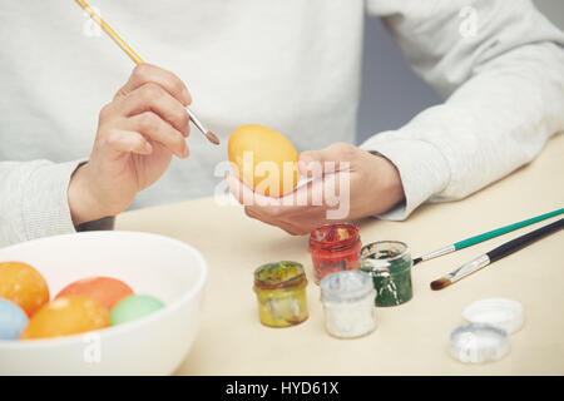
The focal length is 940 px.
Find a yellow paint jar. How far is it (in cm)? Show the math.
Location: (281, 293)
Endpoints: (278, 262), (285, 326)
Size in the image = sqrt((285 - 278)^2 + (326 - 262)^2) = 64 px
Real size ≈ 4.2 cm
Distance = focal length * real size / size in the image = 940 * 4.2 / 64 = 61.7 cm
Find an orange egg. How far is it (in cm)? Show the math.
Location: (67, 318)
Endpoints: (24, 328), (107, 310)
Size in the image = sqrt((107 - 24)^2 + (328 - 310)^2) = 85 px
Real size ≈ 4.8 cm
Distance = focal length * real size / size in the image = 940 * 4.8 / 85 = 53.1 cm
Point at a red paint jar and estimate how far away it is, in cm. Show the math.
Location: (334, 249)
Endpoints: (313, 281), (354, 226)
Size in the image = sqrt((354 - 313)^2 + (281 - 226)^2) = 69 px
Real size ≈ 4.8 cm
Distance = focal length * real size / size in the image = 940 * 4.8 / 69 = 65.4 cm
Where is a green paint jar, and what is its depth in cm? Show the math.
Location: (389, 271)
Endpoints: (379, 241), (399, 303)
Size in the image = sqrt((399 - 379)^2 + (303 - 241)^2) = 65 px
Real size ≈ 4.3 cm
Distance = focal length * real size / size in the image = 940 * 4.3 / 65 = 62.2 cm
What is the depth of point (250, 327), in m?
0.61
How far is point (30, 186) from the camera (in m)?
0.77
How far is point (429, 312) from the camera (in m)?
0.60
